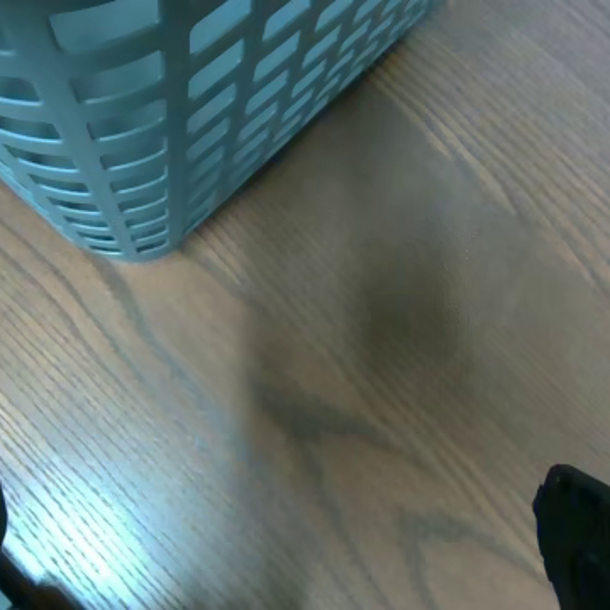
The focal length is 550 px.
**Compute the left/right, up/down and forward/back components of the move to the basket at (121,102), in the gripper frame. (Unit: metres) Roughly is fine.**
0.04m to the left, then 0.05m up, then 0.11m forward

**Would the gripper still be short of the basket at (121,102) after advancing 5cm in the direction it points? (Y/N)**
Y

